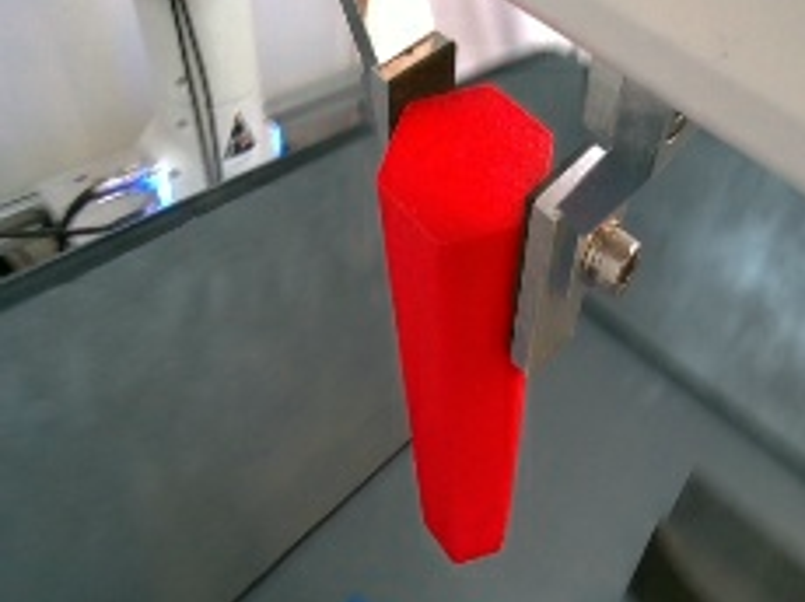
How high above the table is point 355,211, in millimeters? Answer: 135 mm
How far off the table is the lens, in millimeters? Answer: 389 mm
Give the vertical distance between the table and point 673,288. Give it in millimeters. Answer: 53 mm
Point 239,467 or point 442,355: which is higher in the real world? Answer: point 442,355
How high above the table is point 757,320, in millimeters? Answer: 64 mm
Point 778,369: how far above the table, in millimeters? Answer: 46 mm
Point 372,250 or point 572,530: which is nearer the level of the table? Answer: point 572,530
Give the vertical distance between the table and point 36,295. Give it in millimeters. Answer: 165 mm
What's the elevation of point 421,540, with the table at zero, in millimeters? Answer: 0 mm
